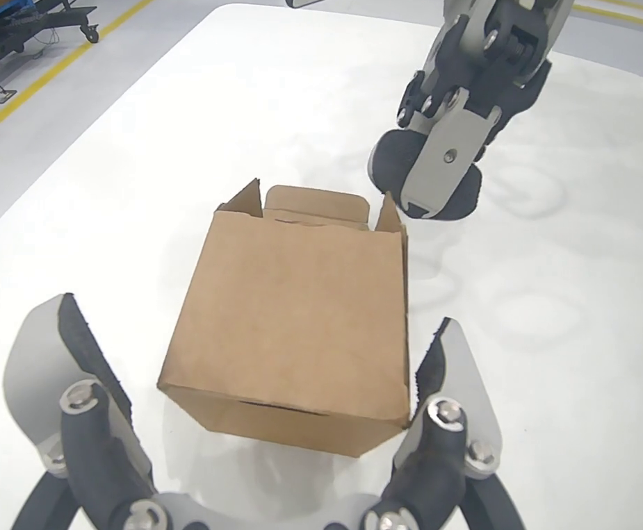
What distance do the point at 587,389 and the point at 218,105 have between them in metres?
0.376

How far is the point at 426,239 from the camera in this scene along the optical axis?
256 mm

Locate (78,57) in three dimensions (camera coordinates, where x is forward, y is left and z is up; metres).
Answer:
(1.804, 1.386, 1.218)

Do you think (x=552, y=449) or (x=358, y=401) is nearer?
(x=358, y=401)

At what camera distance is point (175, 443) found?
0.501 ft

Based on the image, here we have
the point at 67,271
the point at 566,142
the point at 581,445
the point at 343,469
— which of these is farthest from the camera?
the point at 566,142

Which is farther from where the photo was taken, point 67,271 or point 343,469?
point 67,271

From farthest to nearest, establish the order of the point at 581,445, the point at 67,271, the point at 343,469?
the point at 67,271 > the point at 581,445 > the point at 343,469

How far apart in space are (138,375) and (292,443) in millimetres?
96

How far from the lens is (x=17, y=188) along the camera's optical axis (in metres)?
1.133

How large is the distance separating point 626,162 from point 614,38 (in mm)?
2611

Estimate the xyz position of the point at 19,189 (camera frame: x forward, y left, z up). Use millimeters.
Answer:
(1133, 1158, 308)

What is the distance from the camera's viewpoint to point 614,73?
451 mm

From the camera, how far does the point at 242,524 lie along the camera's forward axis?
52 millimetres

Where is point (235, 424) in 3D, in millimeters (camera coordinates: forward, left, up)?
(134, 37, -69)

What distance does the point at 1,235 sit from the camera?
0.223 meters

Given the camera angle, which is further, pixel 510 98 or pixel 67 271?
pixel 67 271

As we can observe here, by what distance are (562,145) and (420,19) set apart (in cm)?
219.0

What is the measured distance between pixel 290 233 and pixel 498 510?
104mm

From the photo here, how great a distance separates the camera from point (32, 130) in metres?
1.366

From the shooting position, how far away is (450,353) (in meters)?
0.107

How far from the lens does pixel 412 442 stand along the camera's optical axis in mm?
80

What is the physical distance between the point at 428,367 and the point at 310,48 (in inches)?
17.10
